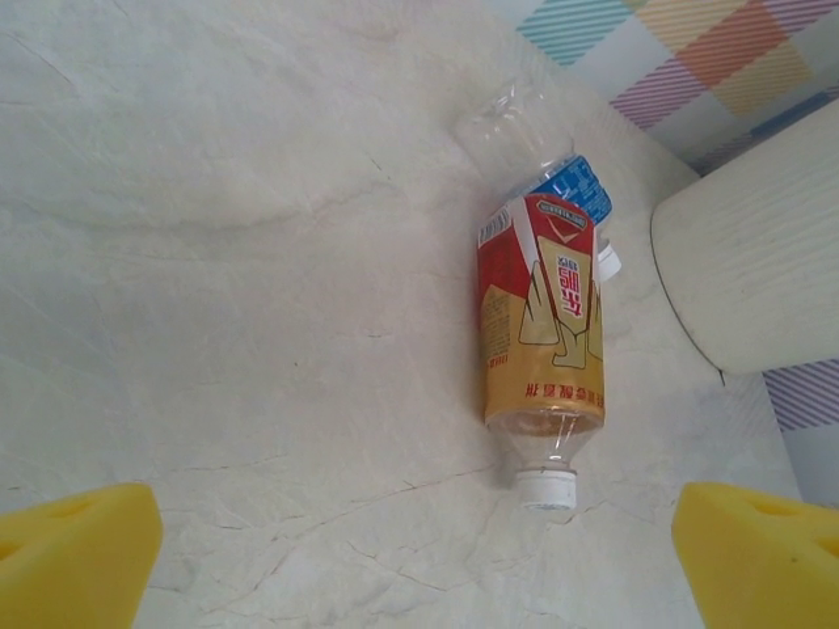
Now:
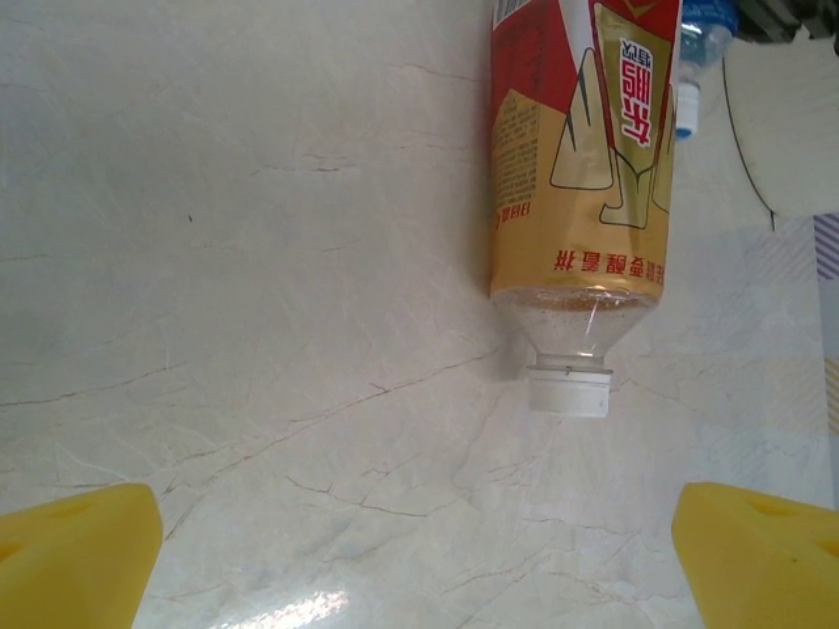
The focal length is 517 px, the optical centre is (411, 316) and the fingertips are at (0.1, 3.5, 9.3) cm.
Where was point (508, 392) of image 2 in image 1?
[504, 499]
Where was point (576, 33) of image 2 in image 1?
[527, 252]
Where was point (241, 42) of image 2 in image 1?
[327, 263]
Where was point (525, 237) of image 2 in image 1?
[505, 377]
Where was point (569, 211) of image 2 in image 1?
[533, 359]
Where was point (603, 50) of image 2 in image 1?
[545, 261]
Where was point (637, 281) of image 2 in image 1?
[582, 403]
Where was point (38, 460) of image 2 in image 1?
[206, 506]
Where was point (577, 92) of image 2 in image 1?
[531, 286]
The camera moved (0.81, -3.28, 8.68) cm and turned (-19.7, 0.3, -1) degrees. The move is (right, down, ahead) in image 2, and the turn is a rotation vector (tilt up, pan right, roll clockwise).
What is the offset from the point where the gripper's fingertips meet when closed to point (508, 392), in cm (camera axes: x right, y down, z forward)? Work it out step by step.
Same point in image 1: (504, 499)
Lens distortion: small
Without the rotation = (504, 499) rotated by (19.7, -0.3, 1) degrees = (494, 316)
Parallax in y = 316 - 392 = -76 px
Pixels from centre = 316 - 316 = 0 px
Depth = (focal length * move down - pixels from centre * move ahead) / parallax = (517 * (-3.28) - 0 * 8.68) / (-76) = (-1695.76 - 0) / (-76) = -1695.76 / (-76) = 22.3 cm
Right of the camera = (x - centre x) * depth / focal length = (508 - 411) * 22.3 / 517 = 4.2 cm
Down from the camera = (y - centre y) * depth / focal length = (392 - 316) * 22.3 / 517 = 3.3 cm
Offset = (right, down, depth) - fingertips = (4.2, 3.3, 22.3) - (0.1, 3.5, 9.3) = (4.1, -0.2, 13.0) cm
Between the fingers? no
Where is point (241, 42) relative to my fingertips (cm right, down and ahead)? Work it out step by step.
Same point in image 1: (327, 263)
Lens distortion: small
Without the rotation = (327, 263) rotated by (19.7, -0.3, 1) degrees = (318, 67)
Parallax in x = 318 - 241 = 77 px
Pixels from centre = 318 - 411 = -93 px
Depth = (focal length * move right - pixels from centre * move ahead) / parallax = (517 * 0.81 - (-93) * 8.68) / 77 = (418.77 - (-807.24)) / 77 = 1226.01 / 77 = 15.9 cm
Right of the camera = (x - centre x) * depth / focal length = (241 - 411) * 15.9 / 517 = -5.2 cm
Down from the camera = (y - centre y) * depth / focal length = (42 - 316) * 15.9 / 517 = -8.4 cm
Offset = (right, down, depth) - fingertips = (-5.2, -8.4, 15.9) - (0.1, 3.5, 9.3) = (-5.3, -11.9, 6.6) cm
Between the fingers? no
